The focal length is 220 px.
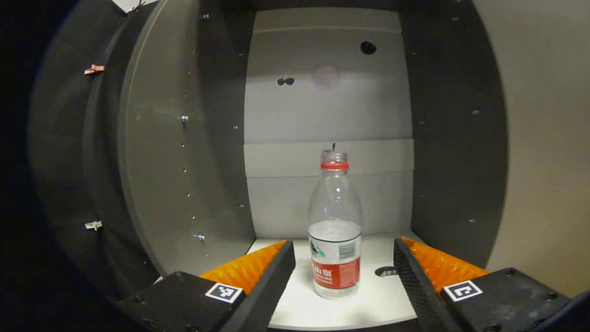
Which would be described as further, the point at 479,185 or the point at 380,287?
the point at 380,287

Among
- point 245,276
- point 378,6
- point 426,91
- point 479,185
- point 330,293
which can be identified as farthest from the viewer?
point 378,6

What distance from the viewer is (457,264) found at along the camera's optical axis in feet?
0.269

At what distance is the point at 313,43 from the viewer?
38.8cm

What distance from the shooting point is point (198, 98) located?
25.4 centimetres

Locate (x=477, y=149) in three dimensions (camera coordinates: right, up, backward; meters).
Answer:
(0.220, 0.016, -0.190)

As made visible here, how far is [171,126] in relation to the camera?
0.671ft

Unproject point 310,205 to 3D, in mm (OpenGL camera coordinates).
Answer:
(17, -54, -248)

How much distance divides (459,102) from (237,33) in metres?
0.412

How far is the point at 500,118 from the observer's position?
0.140 meters

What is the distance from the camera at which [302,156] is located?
16.21 inches

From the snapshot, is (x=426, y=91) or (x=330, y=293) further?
(x=426, y=91)

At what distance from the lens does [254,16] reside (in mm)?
386

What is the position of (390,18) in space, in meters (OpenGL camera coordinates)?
(0.211, 0.403, -0.359)

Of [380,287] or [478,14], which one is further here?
[380,287]

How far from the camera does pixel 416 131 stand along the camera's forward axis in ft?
1.200

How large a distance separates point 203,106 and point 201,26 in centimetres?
13.0

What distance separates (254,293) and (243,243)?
0.321 m

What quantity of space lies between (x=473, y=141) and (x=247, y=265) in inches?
11.13

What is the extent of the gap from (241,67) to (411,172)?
1.425 feet

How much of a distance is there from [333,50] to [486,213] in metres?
0.439

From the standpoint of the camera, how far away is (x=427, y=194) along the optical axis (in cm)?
33.6

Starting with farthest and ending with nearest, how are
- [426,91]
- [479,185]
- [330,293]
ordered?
1. [426,91]
2. [330,293]
3. [479,185]
